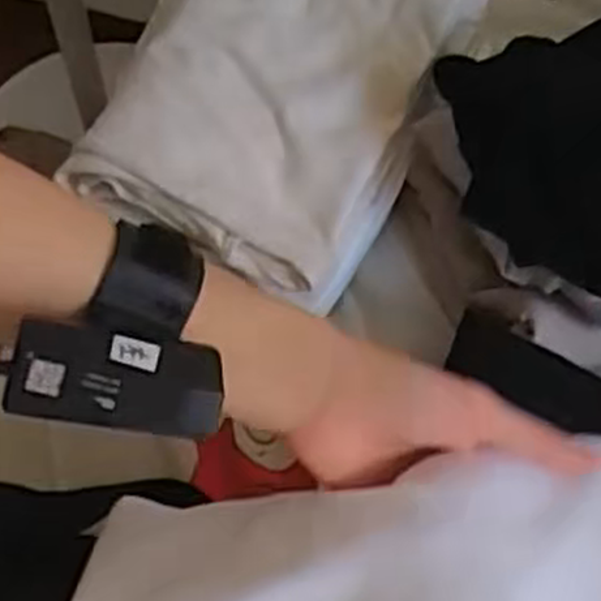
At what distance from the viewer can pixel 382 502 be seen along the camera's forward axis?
1.303 ft

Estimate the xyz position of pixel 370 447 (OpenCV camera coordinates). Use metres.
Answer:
(0.029, 0.059, 0.411)

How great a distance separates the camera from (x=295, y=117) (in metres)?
0.553

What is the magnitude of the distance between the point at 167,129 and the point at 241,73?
60 millimetres

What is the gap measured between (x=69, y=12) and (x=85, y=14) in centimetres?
2.0

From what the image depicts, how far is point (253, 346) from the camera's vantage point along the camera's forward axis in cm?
38.2

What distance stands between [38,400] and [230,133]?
0.803ft

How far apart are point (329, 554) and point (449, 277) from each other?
27.5 centimetres

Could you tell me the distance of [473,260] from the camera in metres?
0.614

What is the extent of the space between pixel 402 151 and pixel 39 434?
0.283 metres

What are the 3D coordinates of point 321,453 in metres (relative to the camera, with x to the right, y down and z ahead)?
(0.009, 0.061, 0.413)

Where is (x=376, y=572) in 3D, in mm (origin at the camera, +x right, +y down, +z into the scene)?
(28, 99, 377)

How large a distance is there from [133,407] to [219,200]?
0.216 metres

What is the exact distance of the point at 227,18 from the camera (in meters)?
0.566

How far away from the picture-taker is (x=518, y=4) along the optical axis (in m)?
0.700

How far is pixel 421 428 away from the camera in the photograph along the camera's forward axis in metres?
0.406

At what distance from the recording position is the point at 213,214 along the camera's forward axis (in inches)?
21.10

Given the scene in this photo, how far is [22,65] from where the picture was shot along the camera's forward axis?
48.37 inches
